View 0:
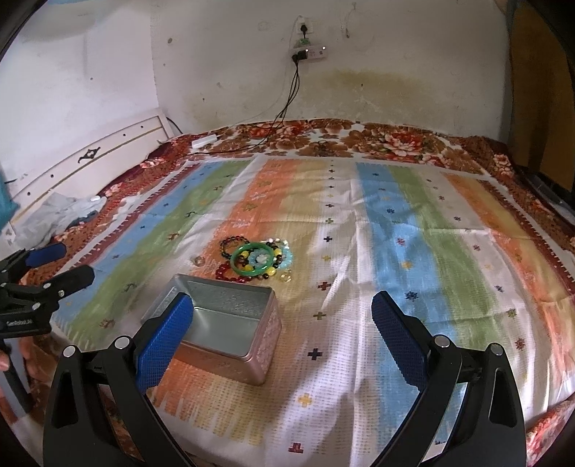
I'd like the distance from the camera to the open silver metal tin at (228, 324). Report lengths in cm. 27.5cm
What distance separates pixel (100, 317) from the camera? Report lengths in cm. 26.7cm
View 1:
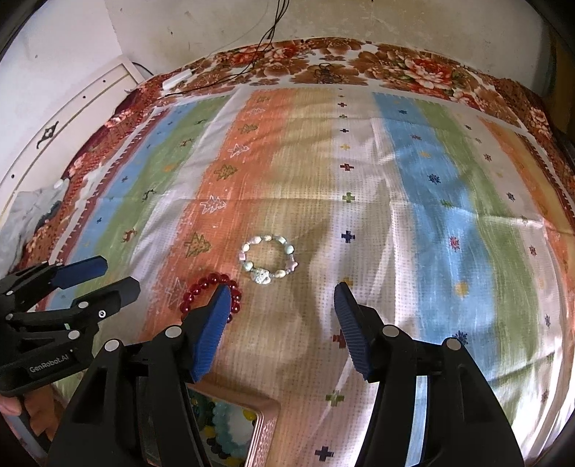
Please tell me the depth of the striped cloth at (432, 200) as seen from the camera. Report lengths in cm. 25.7cm
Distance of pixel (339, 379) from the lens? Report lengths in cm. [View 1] 16.5cm
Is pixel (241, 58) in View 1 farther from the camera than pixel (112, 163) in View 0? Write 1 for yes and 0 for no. 0
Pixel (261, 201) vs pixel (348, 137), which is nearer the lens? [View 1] pixel (261, 201)
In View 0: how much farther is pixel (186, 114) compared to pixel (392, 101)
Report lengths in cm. 28.3cm
